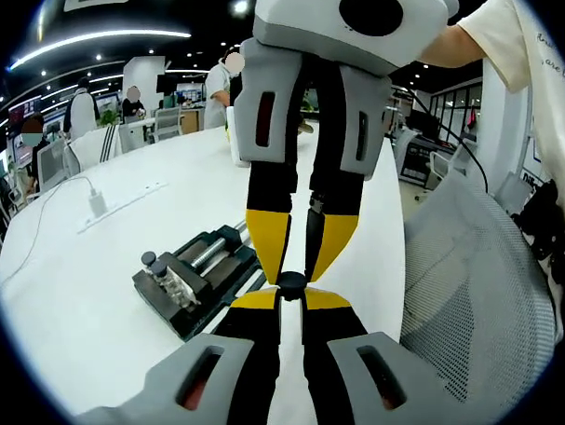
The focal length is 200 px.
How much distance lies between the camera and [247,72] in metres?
0.07

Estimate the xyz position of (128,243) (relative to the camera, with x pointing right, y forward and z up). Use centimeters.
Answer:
(-26.9, 26.6, -5.8)

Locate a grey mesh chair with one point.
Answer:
(465, 285)

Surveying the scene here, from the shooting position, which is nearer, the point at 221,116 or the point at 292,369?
the point at 292,369

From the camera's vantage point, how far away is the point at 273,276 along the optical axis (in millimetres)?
108

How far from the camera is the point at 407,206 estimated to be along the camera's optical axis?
6.169 feet

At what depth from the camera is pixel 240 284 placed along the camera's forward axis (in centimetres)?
22.9

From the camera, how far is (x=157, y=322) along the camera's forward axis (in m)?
0.17

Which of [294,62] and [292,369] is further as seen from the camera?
[292,369]

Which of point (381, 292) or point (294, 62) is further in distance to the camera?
point (381, 292)

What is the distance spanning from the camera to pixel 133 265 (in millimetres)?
231

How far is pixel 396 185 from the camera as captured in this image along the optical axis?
0.56m

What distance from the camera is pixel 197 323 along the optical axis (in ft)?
0.57

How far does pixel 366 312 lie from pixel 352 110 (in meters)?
0.22

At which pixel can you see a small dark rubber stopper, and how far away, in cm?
[291,283], 11.1 cm

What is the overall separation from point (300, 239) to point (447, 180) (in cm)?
31.4

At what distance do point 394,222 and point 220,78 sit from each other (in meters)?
1.52

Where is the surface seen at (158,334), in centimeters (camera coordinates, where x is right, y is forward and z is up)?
(-13.8, 15.6, -13.7)

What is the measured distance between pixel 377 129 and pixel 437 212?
0.30 meters
